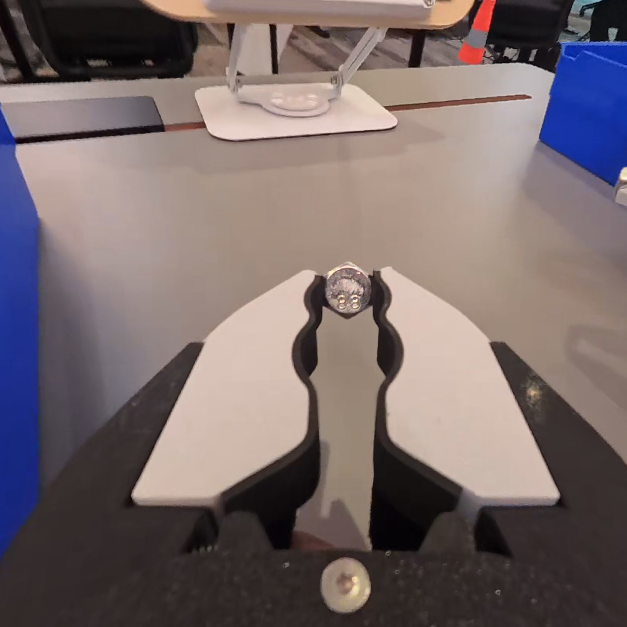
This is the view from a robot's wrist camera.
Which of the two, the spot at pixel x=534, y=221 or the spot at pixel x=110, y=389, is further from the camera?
The spot at pixel x=534, y=221
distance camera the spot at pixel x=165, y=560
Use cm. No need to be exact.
6 cm
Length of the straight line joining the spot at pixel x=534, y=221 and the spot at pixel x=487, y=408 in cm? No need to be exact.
33 cm
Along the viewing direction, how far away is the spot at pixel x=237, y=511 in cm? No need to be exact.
7 cm
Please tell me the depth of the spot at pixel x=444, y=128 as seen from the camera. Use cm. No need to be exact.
49 cm
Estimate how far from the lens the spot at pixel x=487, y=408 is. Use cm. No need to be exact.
8 cm
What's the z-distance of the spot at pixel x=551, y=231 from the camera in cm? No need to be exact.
33 cm
